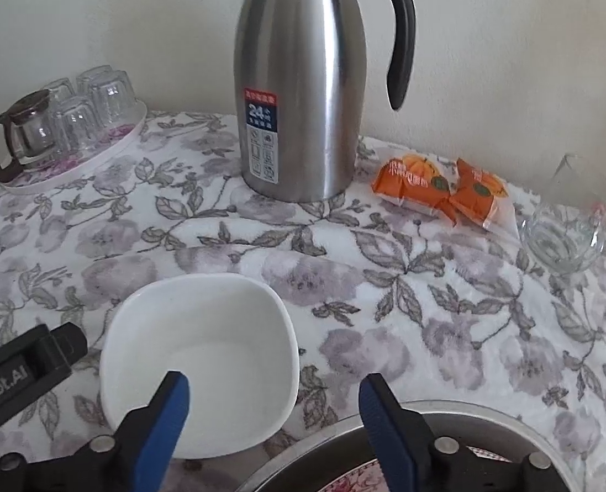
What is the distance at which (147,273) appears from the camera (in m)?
0.26

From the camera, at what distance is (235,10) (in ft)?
1.28

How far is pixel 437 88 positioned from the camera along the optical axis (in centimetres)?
40.5

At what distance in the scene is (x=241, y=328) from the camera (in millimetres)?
221

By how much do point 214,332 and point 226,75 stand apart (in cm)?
40.9

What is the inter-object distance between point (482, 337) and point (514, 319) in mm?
47

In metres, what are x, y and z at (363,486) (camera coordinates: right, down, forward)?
(0.034, 0.119, 0.138)

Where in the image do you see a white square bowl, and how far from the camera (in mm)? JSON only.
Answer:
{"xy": [204, 358], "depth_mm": 227}

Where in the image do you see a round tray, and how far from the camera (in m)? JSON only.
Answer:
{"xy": [83, 159], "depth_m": 0.392}

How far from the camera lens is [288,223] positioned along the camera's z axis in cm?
32.2

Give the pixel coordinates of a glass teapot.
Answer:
[22, 131]

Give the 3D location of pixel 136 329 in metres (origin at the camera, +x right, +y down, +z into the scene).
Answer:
(-0.104, 0.051, 0.189)

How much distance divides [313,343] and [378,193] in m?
0.17

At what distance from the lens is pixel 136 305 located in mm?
188

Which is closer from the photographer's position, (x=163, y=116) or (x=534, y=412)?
(x=534, y=412)

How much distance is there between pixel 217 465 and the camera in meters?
0.17

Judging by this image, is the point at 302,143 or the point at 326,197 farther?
the point at 326,197

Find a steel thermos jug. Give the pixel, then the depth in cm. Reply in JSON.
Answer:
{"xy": [298, 87], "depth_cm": 26.9}

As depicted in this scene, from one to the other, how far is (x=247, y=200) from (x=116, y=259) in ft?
0.48

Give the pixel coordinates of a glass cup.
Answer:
[569,225]

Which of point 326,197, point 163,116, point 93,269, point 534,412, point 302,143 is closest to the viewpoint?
point 534,412

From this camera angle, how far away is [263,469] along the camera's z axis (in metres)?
0.13
